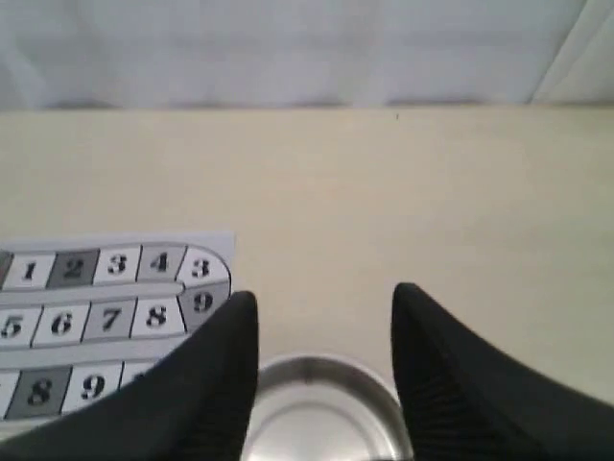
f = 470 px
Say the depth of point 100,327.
0.473 m.
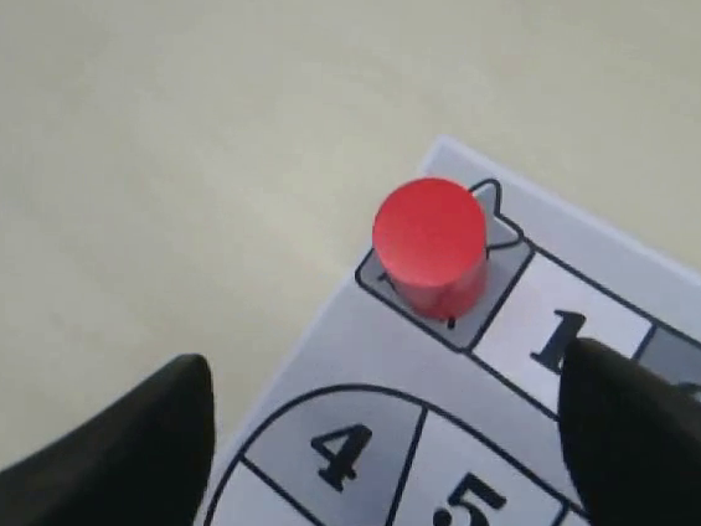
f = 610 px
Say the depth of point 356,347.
0.232 m.
